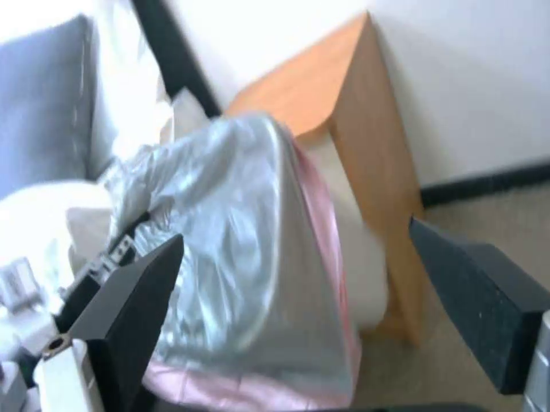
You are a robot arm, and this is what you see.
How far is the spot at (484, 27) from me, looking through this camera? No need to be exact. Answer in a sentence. The camera is separated from the spot at (484, 27) by 53 cm.
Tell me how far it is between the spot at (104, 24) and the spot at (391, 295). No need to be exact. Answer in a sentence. In the real scene, the spot at (104, 24) and the spot at (391, 295) are separated by 81 cm, point to point.
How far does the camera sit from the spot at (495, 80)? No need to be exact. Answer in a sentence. The spot at (495, 80) is at a depth of 57 cm.
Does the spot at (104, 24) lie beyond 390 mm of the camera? Yes
